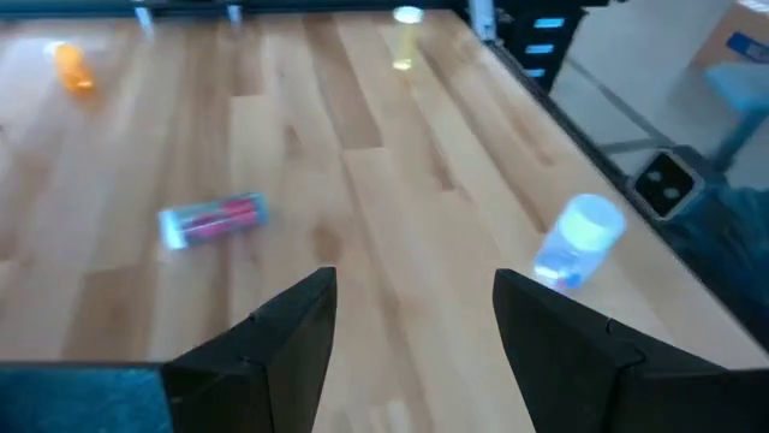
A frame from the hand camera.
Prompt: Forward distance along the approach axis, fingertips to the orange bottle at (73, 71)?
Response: 29.9 centimeters

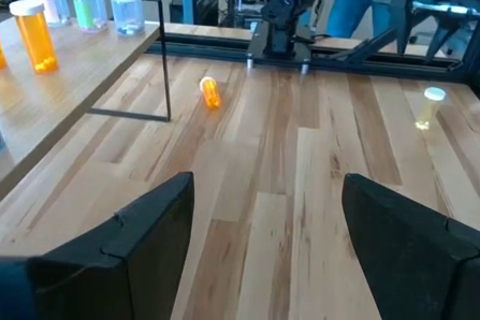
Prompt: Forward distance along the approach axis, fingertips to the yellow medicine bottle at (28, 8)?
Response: 22.2 centimeters

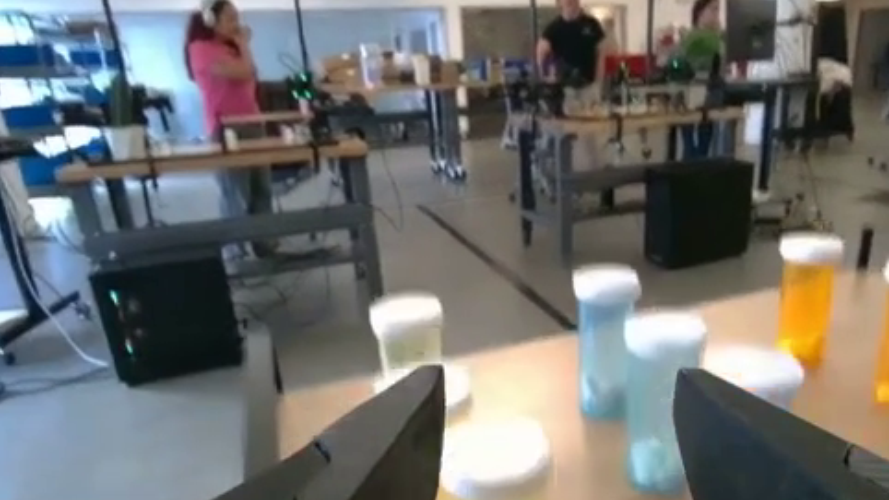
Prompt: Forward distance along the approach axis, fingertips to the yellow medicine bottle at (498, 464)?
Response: 2.5 centimeters

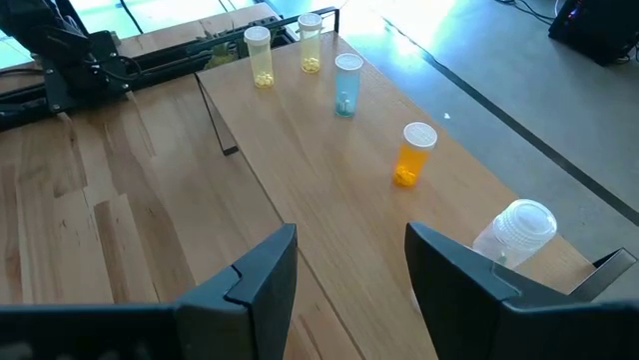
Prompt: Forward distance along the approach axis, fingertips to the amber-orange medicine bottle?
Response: 15.6 centimeters

